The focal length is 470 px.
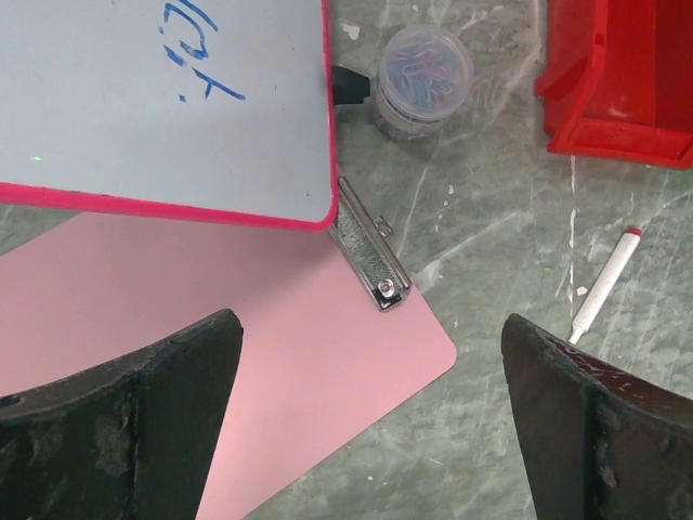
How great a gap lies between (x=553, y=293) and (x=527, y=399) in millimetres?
255

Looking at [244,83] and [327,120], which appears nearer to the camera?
[244,83]

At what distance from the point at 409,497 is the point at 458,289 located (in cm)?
14.9

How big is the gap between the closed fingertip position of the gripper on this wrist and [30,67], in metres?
0.133

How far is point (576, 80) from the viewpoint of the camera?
11.90 inches

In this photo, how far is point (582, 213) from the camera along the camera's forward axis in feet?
1.152

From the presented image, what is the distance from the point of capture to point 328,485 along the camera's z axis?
1.031 feet

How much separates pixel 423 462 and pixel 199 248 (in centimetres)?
21.2

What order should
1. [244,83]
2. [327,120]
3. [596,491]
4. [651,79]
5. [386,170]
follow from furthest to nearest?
[651,79], [386,170], [327,120], [244,83], [596,491]

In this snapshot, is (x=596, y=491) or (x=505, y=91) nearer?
(x=596, y=491)

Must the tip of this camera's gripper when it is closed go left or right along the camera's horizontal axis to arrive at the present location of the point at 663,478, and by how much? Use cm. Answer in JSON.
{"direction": "right", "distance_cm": 3.4}

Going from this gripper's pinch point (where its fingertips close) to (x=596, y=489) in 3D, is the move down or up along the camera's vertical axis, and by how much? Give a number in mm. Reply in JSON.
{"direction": "down", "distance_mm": 22}

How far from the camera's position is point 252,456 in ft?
1.015

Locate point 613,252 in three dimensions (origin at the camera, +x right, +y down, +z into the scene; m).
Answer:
(0.209, -0.006, 0.348)

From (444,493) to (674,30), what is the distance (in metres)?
0.400

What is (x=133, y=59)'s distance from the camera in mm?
187

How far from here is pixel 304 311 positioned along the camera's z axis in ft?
1.051

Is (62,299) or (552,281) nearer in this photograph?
(62,299)

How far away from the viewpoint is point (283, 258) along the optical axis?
0.322 metres

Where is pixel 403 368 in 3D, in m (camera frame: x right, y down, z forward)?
(0.040, 0.076, 0.324)

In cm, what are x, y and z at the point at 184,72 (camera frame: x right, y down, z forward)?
(-6.9, -8.1, 20.8)

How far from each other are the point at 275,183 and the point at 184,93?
0.064 m

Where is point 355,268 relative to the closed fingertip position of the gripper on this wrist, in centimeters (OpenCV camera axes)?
(0.0, -1.3, 17.4)

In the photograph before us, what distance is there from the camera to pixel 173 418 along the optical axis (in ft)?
0.345

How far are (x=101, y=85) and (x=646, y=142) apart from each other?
13.17 inches

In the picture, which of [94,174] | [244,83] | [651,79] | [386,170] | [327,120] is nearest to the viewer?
[94,174]

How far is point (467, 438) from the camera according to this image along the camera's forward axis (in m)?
0.327
